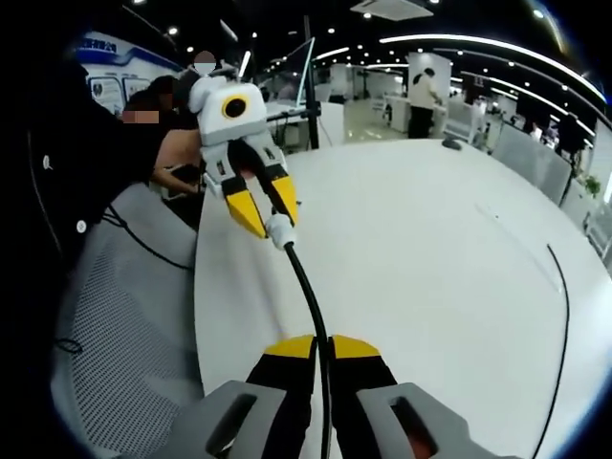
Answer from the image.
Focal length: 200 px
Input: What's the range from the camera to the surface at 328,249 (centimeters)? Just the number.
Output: 29.3
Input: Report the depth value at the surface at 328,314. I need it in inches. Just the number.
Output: 8.6
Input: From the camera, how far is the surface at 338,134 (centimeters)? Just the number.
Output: 186.0
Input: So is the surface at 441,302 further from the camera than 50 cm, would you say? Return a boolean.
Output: false
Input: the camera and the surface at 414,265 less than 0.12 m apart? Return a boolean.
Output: false
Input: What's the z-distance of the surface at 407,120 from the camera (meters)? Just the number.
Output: 2.984
